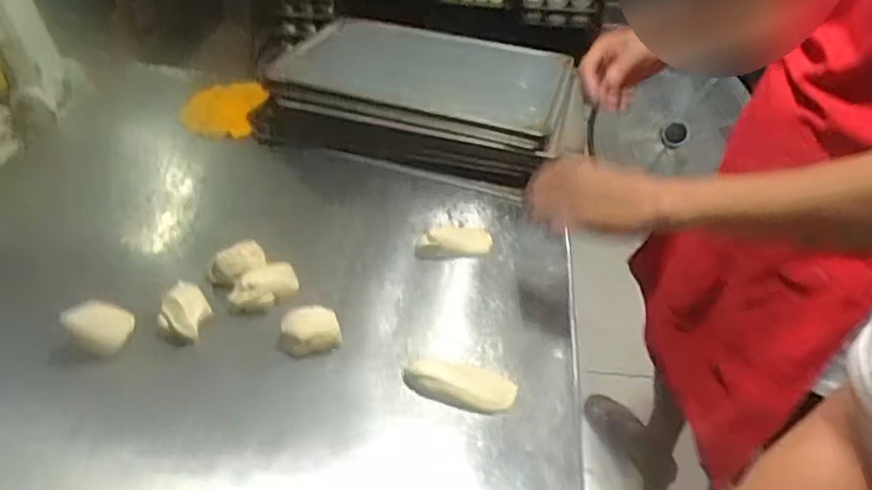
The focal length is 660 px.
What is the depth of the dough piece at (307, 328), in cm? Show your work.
Edge pixels: (280, 331), (341, 331)
Physical size ≈ 6.8 cm
Size in the image = 341 - 280 = 61 px
Depth = focal length × physical size / size in the image = 660 × 6.8 / 61 = 73.6 cm
